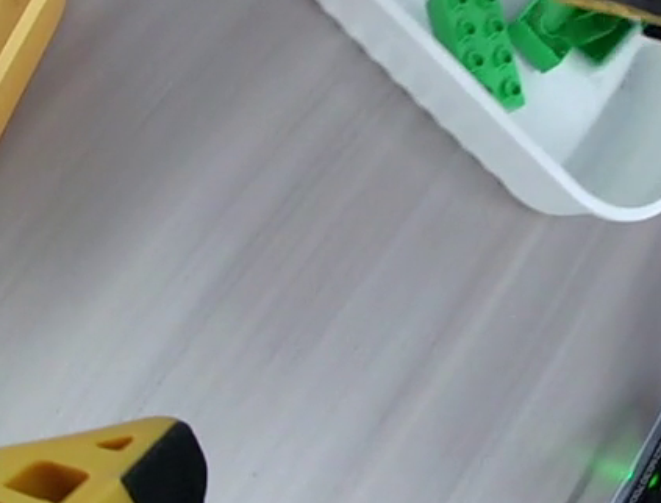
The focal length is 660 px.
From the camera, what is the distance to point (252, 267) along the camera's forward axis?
28.2 centimetres

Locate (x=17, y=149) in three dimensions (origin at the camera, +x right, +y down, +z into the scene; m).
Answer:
(-0.139, -0.038, 0.258)

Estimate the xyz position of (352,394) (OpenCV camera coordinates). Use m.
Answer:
(0.008, 0.064, 0.289)

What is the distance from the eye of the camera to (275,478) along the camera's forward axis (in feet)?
0.904

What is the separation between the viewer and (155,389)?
0.872 feet

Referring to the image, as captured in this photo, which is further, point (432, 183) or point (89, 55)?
point (432, 183)

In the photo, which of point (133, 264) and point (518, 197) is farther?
point (518, 197)

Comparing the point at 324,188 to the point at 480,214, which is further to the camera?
the point at 480,214

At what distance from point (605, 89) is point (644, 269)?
0.348 ft

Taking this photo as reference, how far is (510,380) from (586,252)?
81 millimetres

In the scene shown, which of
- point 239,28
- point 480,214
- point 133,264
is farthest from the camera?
point 480,214

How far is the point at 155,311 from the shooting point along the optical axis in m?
0.269

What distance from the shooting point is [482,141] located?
0.916 ft

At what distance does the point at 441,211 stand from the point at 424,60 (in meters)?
0.084

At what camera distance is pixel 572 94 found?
13.29 inches

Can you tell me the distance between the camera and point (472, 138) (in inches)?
11.24

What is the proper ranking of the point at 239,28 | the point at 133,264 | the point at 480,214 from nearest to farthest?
the point at 133,264
the point at 239,28
the point at 480,214

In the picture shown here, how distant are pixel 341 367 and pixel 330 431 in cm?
3.0

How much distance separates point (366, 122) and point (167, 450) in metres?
0.231

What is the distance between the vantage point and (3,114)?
23.2cm

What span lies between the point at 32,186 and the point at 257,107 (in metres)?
0.109

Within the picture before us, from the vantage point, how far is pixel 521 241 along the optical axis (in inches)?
12.56

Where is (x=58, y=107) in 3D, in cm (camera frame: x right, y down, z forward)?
(-12.2, -5.8, 26.4)
